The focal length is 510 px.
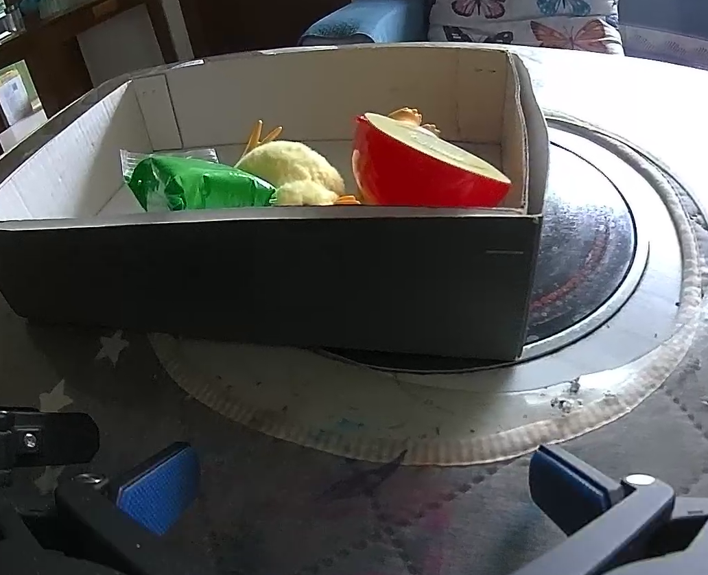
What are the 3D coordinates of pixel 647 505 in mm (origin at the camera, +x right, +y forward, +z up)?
(51, 72, -37)

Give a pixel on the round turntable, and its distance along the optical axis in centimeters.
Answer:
(604, 372), 18.3 centimeters

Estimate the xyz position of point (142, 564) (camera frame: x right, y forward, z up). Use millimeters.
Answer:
(-30, 58, -38)

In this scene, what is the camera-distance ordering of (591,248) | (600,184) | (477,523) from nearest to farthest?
(477,523), (591,248), (600,184)

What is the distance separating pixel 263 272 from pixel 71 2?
2.93m

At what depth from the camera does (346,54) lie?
30.9cm

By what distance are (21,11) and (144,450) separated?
2.97m

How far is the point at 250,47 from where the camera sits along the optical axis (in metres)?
2.27

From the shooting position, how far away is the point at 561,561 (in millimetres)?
60

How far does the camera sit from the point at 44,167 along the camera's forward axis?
0.893 feet

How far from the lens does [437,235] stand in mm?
159

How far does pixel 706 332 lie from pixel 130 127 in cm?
39.1

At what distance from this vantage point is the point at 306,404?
0.633ft

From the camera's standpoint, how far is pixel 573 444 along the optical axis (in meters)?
0.16

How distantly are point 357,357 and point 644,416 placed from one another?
117 millimetres

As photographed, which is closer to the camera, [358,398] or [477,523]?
[477,523]

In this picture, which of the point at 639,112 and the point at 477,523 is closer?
the point at 477,523

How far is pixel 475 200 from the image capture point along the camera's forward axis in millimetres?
164
